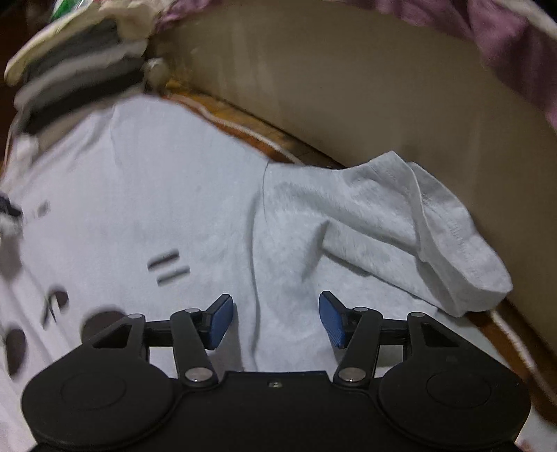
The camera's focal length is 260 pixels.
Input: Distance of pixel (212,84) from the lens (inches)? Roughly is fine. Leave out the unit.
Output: 15
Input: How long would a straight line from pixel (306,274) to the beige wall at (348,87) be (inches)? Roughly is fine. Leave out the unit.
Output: 6
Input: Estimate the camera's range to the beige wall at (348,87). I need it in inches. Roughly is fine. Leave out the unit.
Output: 7
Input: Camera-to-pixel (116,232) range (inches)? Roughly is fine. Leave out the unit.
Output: 9
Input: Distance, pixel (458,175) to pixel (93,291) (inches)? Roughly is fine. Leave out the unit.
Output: 11
